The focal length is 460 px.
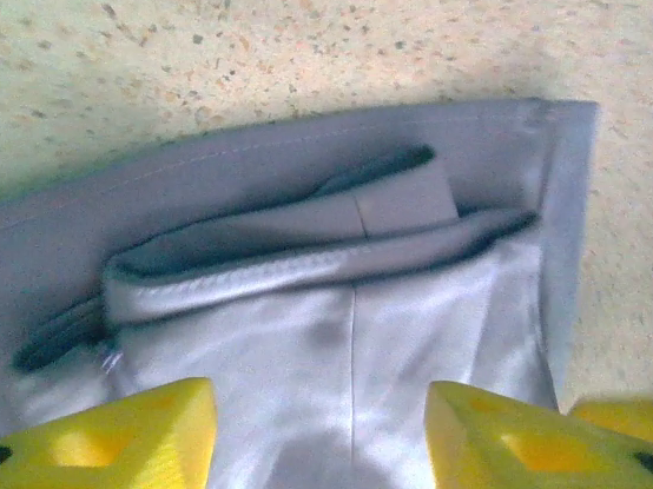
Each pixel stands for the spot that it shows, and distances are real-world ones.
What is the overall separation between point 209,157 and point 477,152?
0.107 m

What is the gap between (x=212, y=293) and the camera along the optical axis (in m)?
0.133

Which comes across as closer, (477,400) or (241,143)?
(477,400)

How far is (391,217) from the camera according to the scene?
0.508ft

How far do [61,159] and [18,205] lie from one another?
1.8 centimetres

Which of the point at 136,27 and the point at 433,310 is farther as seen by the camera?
the point at 433,310

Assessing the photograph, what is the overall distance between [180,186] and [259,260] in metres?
0.035

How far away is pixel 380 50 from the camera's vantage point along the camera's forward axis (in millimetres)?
167

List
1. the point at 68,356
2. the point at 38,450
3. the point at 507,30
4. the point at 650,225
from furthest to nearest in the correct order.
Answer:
1. the point at 650,225
2. the point at 507,30
3. the point at 68,356
4. the point at 38,450

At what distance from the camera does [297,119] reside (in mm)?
159

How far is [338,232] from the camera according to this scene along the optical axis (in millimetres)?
151

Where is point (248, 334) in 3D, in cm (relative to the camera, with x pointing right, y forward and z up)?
(-2.5, 14.8, -2.9)

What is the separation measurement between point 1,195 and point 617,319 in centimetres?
30.9

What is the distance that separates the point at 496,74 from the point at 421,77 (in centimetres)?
3.8

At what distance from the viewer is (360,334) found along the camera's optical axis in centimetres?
16.1

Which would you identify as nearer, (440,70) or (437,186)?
(437,186)

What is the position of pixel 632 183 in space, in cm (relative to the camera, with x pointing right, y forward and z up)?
(16.3, 24.7, 3.3)

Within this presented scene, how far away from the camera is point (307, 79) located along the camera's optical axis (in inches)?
6.24

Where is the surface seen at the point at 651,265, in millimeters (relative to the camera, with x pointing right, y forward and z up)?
(191, 274, -12)

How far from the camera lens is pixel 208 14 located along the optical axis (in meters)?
0.140

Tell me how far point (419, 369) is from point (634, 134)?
0.172 m

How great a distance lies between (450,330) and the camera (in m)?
0.176

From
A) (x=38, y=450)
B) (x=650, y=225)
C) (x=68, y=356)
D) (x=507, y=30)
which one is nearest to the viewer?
(x=38, y=450)
